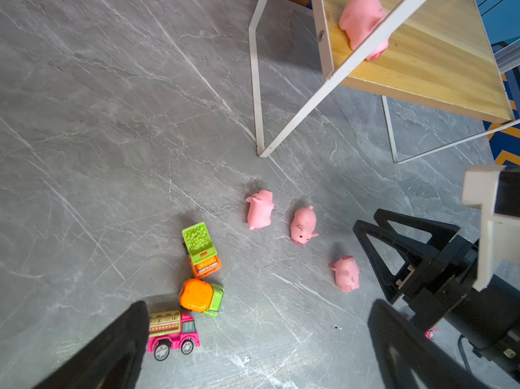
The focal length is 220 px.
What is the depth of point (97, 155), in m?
0.241
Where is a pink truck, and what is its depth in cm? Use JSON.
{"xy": [172, 325], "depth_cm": 21.1}
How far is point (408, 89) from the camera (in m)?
0.207
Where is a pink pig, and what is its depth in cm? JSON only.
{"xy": [345, 268], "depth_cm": 29.9}
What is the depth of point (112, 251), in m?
0.227
